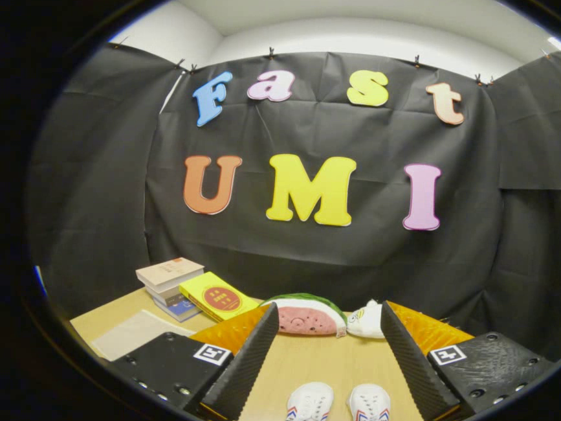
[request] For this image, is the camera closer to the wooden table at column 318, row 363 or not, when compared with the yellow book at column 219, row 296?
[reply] Yes
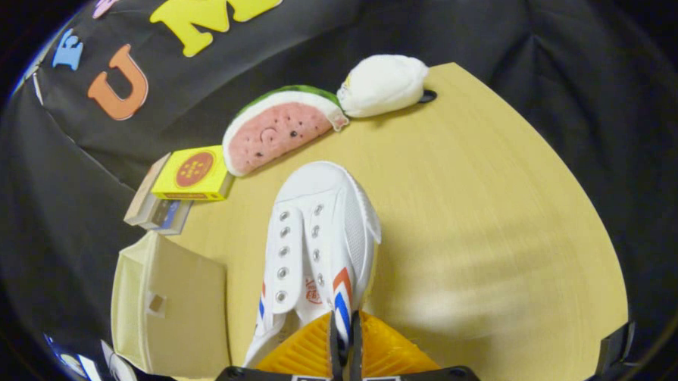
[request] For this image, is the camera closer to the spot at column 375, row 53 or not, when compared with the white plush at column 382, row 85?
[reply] No
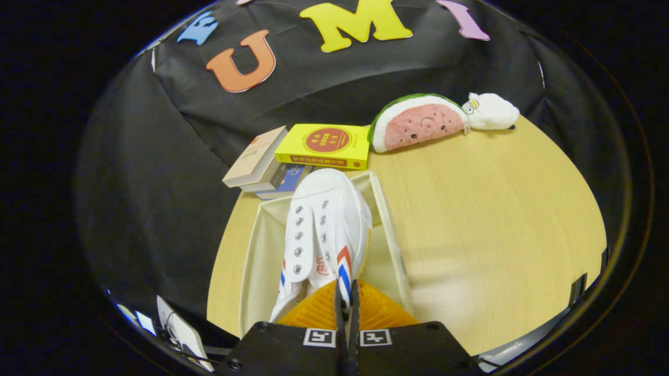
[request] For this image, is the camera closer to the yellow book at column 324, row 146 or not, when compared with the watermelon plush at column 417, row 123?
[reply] No
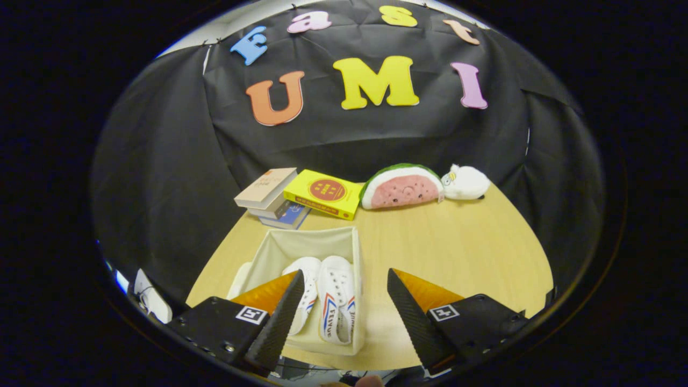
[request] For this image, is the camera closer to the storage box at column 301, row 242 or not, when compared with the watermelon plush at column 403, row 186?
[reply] Yes
